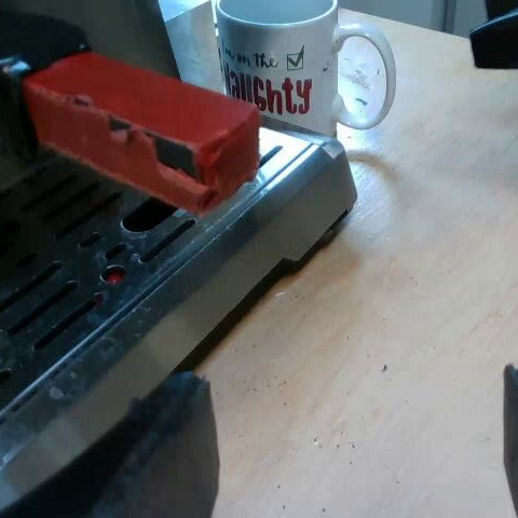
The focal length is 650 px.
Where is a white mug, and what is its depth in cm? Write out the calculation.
Pixel: (280, 45)
Edges: (221, 67), (395, 67)
Span in the image = 395 − 221 = 174 px
True span ≈ 11.8 cm
Depth = focal length × true span / span in the image = 650 × 11.8 / 174 = 44.1 cm
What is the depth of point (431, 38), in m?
0.627
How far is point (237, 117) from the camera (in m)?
0.126
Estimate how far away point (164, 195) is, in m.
0.127
